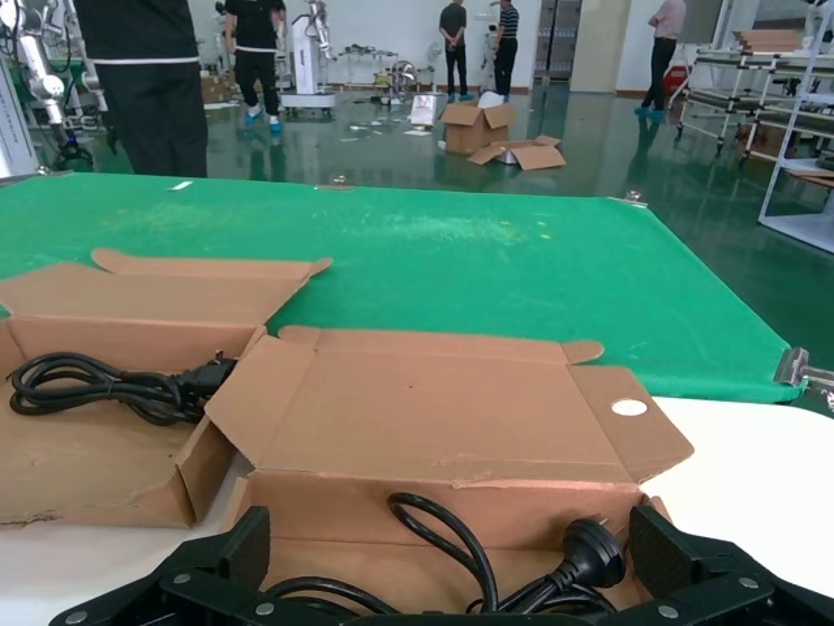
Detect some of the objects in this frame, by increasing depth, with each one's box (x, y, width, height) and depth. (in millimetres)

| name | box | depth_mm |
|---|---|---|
| black power cable | [267, 493, 359, 125] | 274 |
| open brown cardboard box | [206, 327, 486, 285] | 346 |
| open brown cardboard box | [0, 250, 330, 277] | 372 |
| black power cable | [9, 352, 227, 74] | 448 |
| metal clamp | [774, 348, 60, 64] | 460 |
| green cloth | [0, 173, 798, 230] | 654 |
| open brown cardboard box | [469, 136, 97, 35] | 3498 |
| open brown cardboard box | [440, 100, 76, 54] | 3678 |
| white metal rack | [676, 48, 158, 111] | 3795 |

